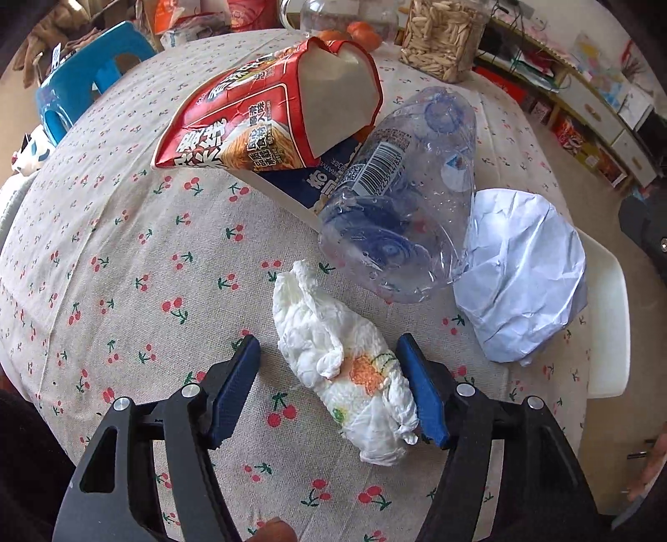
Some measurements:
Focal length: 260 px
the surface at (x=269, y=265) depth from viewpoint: 0.14 meters
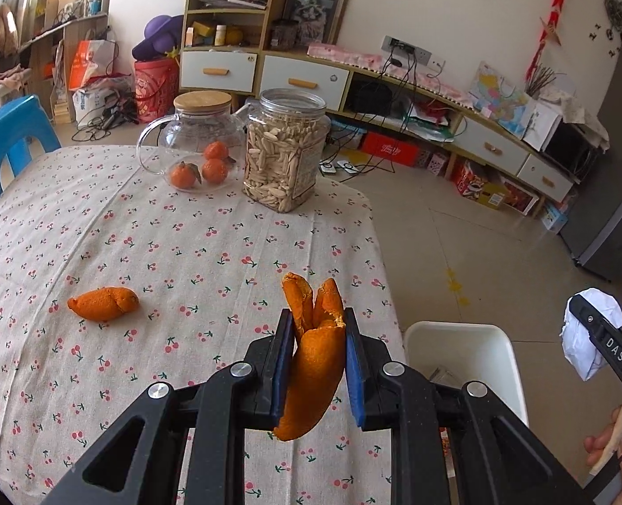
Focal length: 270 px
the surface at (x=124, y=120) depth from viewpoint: 1.11 meters
